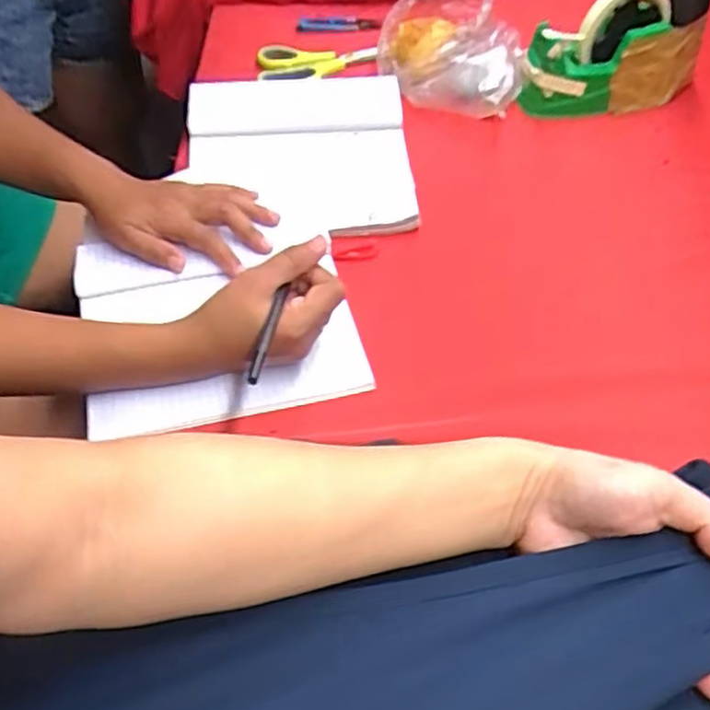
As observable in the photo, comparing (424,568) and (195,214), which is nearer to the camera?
(424,568)

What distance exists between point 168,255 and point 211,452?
29.4 cm

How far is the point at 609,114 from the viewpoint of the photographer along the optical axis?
0.737m

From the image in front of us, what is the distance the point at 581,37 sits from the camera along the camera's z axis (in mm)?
704

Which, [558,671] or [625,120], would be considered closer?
[558,671]

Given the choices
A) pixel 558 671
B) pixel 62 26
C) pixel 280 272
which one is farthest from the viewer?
pixel 62 26

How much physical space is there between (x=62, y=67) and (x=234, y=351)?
40.00 inches

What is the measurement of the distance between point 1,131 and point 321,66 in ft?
1.070

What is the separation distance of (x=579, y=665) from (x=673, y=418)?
0.795 ft

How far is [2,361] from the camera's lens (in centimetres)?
47.5

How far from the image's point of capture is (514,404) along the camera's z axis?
49.8 cm

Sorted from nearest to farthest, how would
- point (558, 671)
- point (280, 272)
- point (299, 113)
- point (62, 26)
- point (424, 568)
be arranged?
point (558, 671), point (424, 568), point (280, 272), point (299, 113), point (62, 26)

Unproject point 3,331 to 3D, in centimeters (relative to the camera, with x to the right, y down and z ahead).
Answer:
(-23.2, -1.3, 47.5)

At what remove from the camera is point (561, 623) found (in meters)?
0.315

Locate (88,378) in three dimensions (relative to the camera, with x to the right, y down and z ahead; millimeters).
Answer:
(-182, 19, 484)

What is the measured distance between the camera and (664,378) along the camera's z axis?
508 mm

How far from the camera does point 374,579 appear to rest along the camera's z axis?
339 millimetres

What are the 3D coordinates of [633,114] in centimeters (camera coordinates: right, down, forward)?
(29.0, -24.6, 73.9)

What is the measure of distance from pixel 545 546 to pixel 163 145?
1221 mm

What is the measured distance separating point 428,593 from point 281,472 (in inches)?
3.82

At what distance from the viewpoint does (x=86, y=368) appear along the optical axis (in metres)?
0.480

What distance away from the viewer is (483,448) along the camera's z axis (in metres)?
0.348

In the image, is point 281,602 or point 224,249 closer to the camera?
point 281,602
